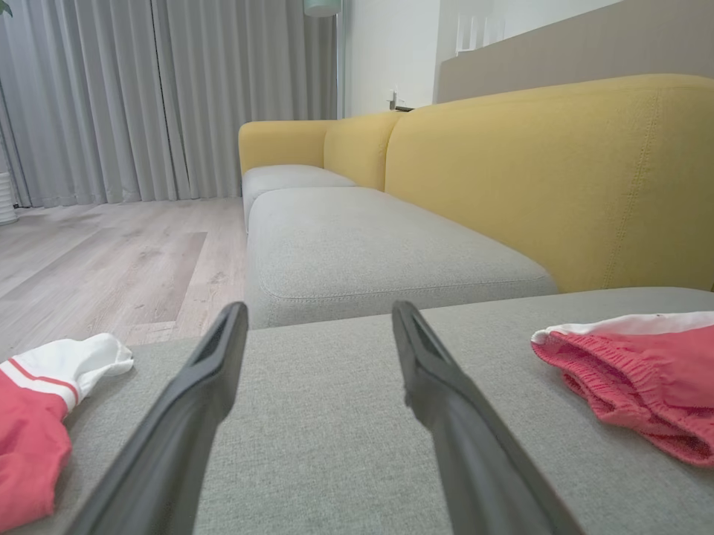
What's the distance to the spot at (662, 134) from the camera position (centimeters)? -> About 62.5 cm.
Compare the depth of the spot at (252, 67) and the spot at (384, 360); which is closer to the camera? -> The spot at (384, 360).
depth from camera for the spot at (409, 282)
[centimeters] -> About 61.5 cm.
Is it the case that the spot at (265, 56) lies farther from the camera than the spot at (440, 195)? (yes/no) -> Yes.
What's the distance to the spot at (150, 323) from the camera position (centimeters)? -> About 113.2 cm.
